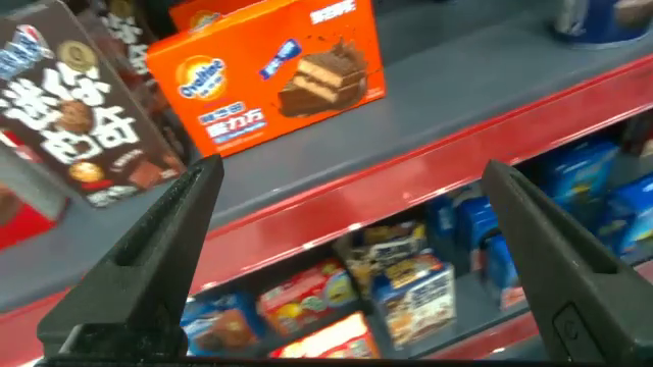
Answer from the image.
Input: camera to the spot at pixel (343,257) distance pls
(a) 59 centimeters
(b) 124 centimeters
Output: (a)
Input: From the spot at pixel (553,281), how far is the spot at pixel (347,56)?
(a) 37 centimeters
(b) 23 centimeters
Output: (b)
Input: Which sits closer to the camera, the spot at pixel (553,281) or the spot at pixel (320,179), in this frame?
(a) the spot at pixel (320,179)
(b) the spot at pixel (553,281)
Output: (b)
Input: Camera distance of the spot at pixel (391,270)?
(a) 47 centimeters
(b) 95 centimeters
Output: (a)
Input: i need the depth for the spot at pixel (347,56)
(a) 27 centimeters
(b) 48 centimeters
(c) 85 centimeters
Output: (a)
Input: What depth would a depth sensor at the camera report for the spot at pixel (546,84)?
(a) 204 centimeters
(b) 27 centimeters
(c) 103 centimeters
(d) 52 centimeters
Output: (b)
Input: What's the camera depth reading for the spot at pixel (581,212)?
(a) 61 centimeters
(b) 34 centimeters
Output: (a)
